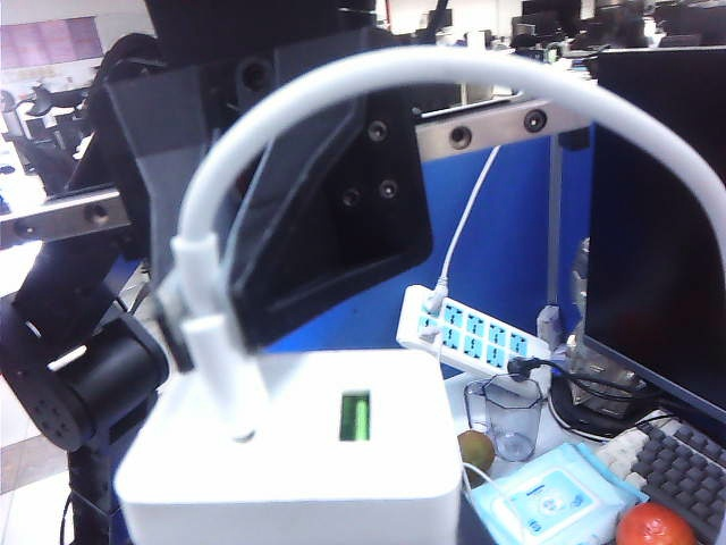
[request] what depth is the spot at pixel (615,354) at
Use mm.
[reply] Roughly 646 mm.
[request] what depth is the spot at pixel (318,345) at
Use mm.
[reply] Roughly 786 mm.
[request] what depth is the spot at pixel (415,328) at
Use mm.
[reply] Roughly 766 mm.
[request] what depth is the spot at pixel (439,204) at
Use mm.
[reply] Roughly 783 mm.
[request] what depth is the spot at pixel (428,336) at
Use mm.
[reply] Roughly 768 mm.
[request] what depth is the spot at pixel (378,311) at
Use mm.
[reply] Roughly 813 mm.
